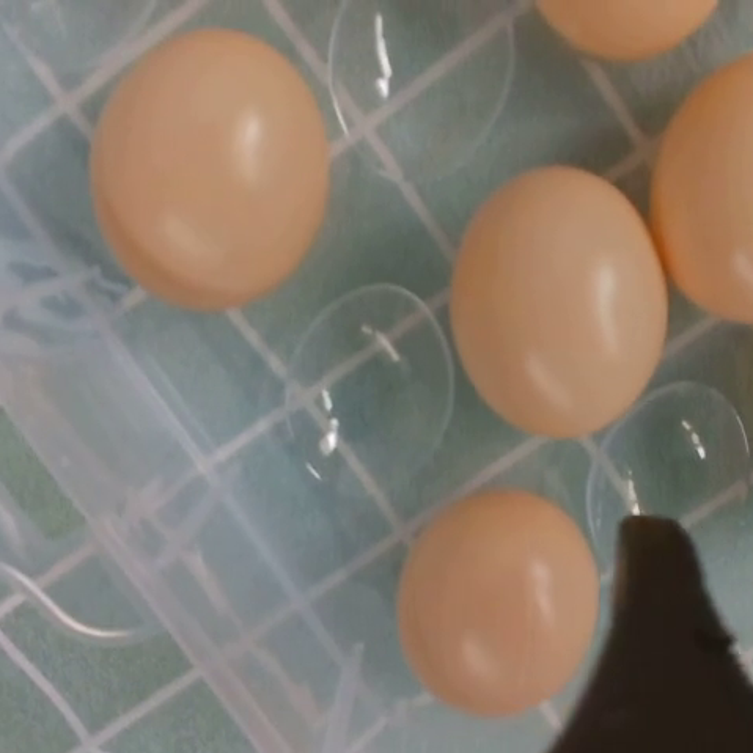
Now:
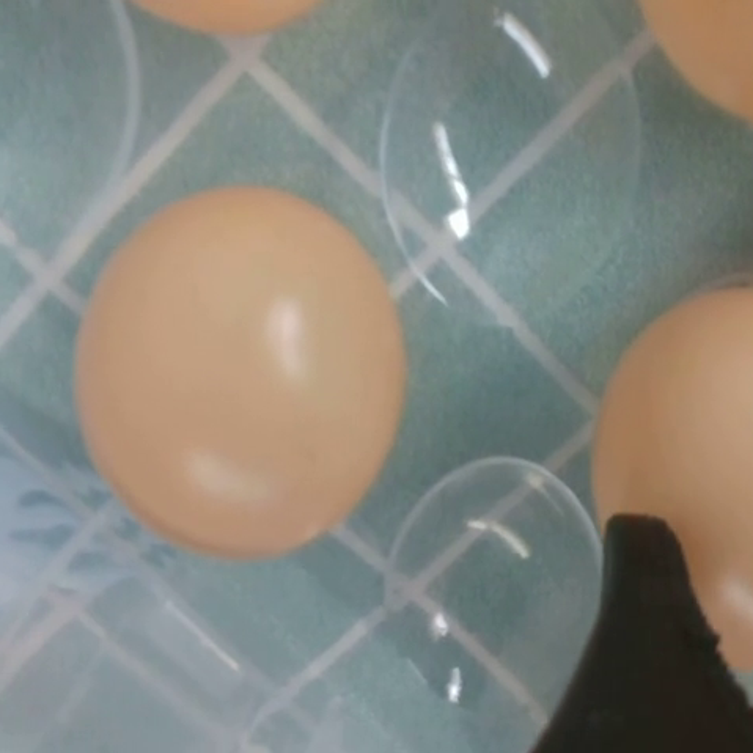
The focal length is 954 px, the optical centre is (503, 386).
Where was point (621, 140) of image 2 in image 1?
[502, 70]
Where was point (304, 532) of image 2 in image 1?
[240, 284]
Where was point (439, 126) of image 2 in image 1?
[375, 39]
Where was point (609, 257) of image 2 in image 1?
[484, 154]
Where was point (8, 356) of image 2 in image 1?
[23, 159]
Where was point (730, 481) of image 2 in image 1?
[535, 283]
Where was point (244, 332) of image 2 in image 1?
[222, 128]
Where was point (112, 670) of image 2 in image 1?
[52, 439]
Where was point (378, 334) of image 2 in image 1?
[312, 157]
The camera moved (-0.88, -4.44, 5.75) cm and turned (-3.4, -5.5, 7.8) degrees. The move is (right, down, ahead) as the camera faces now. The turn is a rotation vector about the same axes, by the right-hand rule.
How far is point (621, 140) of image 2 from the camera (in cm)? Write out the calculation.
Match in image 1: (502, 70)
Lens distortion: small
With the camera's turn undone = (502, 70) rotated by (3.4, 5.5, -7.8) degrees = (547, 2)
Shift in y = 2 - 140 = -138 px
Pixels from centre = 2 - 386 = -384 px
Depth = (focal length × move down - pixels from centre × move ahead) / shift = (954 × (-4.44) - (-384) × 5.75) / (-138) = (-4235.76 - (-2208)) / (-138) = -2027.76 / (-138) = 14.7 cm
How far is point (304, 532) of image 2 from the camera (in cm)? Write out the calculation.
Match in image 1: (240, 284)
Lens distortion: small
With the camera's turn undone = (240, 284) rotated by (3.4, 5.5, -7.8) degrees = (320, 259)
Shift in y = 259 - 532 = -273 px
Pixels from centre = 259 - 386 = -127 px
Depth = (focal length × move down - pixels from centre × move ahead) / shift = (954 × (-4.44) - (-127) × 5.75) / (-273) = (-4235.76 - (-730.25)) / (-273) = -3505.51 / (-273) = 12.8 cm
